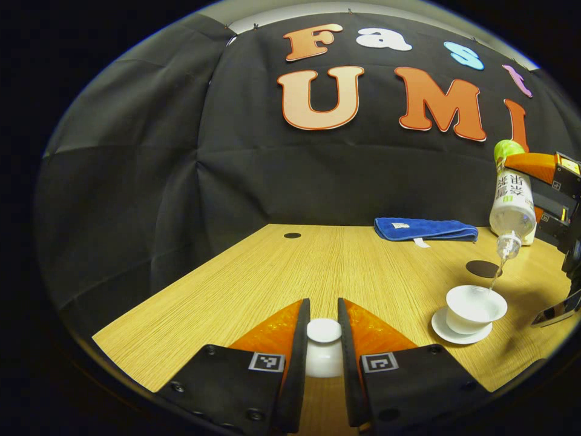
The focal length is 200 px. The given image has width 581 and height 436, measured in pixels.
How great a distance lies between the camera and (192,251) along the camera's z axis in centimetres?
66.9

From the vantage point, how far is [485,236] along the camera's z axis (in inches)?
16.26

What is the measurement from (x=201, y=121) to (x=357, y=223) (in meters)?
0.78

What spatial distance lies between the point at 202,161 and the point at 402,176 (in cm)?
75.0

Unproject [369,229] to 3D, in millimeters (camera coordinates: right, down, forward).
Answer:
(292, 47, 674)

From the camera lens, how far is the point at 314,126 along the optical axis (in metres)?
0.61

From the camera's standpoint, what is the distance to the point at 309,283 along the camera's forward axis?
0.33 meters

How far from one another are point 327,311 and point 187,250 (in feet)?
1.96

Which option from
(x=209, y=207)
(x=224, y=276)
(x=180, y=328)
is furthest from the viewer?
(x=209, y=207)

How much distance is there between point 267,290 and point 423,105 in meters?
0.78

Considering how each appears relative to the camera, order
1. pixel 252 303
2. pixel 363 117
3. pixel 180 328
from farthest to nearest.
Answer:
pixel 363 117, pixel 252 303, pixel 180 328

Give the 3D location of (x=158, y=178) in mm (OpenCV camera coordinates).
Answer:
(-439, -145, 516)

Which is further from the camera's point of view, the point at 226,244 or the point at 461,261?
the point at 226,244

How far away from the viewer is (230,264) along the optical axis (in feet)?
1.34

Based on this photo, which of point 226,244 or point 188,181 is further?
point 226,244

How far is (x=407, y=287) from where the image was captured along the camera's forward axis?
27.6cm

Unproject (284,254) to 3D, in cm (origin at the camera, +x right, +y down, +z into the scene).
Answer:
(-1.8, 10.3, 48.4)

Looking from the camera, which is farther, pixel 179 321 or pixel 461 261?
pixel 461 261

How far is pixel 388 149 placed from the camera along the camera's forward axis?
0.56 meters

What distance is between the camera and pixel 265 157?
690 millimetres

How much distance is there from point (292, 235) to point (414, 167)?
0.50 metres

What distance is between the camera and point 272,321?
0.362ft

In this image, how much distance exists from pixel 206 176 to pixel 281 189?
31.0cm
